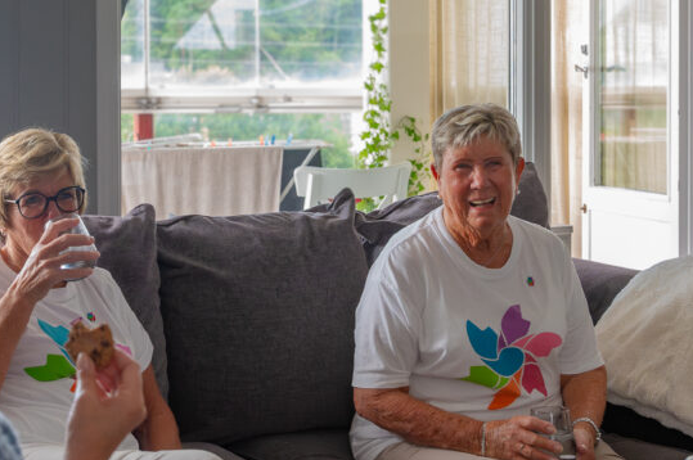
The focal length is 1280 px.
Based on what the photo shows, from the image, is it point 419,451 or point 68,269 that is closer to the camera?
point 68,269

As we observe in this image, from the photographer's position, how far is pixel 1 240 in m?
2.47

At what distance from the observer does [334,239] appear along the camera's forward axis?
300 centimetres

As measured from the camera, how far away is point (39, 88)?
3.11m

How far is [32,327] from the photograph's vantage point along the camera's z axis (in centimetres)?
236

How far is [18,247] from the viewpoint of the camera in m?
2.40

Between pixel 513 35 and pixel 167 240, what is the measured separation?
5.40ft

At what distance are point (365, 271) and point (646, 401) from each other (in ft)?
2.27

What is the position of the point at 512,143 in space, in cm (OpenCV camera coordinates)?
(35, -18, 274)

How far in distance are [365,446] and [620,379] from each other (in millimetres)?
645

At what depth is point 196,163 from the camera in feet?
11.8

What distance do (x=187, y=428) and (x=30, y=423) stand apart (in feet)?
1.78

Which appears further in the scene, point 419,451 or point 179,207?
point 179,207

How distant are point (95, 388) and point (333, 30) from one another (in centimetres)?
314

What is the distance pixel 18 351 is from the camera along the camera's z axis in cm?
233

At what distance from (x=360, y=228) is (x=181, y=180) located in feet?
2.23

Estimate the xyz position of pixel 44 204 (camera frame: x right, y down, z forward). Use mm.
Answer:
(-565, -47, 2370)

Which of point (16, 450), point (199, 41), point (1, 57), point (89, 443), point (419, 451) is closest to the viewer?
point (16, 450)

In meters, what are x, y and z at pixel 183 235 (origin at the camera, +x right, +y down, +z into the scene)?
(-0.36, 0.01, 2.84)

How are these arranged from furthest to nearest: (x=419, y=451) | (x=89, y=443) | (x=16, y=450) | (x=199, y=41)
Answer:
(x=199, y=41)
(x=419, y=451)
(x=89, y=443)
(x=16, y=450)

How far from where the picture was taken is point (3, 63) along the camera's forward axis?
306cm

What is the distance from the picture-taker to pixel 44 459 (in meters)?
2.14

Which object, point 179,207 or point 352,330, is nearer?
point 352,330
